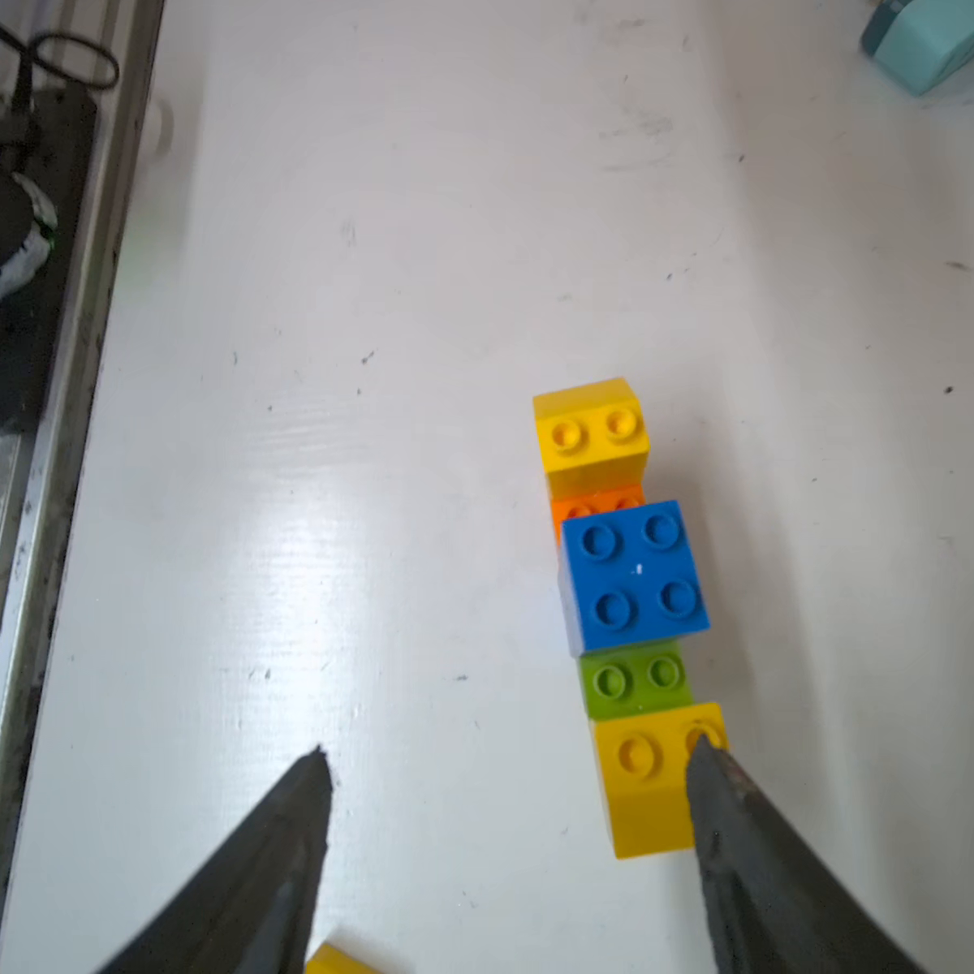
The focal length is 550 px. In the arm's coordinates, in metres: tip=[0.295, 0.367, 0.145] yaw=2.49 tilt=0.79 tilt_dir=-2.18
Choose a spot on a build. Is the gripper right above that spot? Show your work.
Build: at (633, 581)
Spot straight below the gripper: (509, 726)
Offset right in the picture: about 0.036 m
Offset up in the picture: about 0.041 m
Picture right, in the arm's axes = (cos(yaw), sin(yaw)) = (cos(2.49), sin(2.49)) = (-0.795, 0.606)
Picture up, in the arm's axes = (-sin(yaw), cos(yaw)) = (-0.606, -0.795)
Move = offset right * picture right + offset up * picture up = 0.036 * (-0.795, 0.606) + 0.041 * (-0.606, -0.795) = (-0.053, -0.011) m
New position = tip + move = (0.295, 0.367) + (-0.053, -0.011) = (0.242, 0.356) m
Length of the move = sqrt((-0.053)^2 + (-0.011)^2) = 0.054 m
Lined up (within 0.02 m)? 0.054 >= 0.02, so no
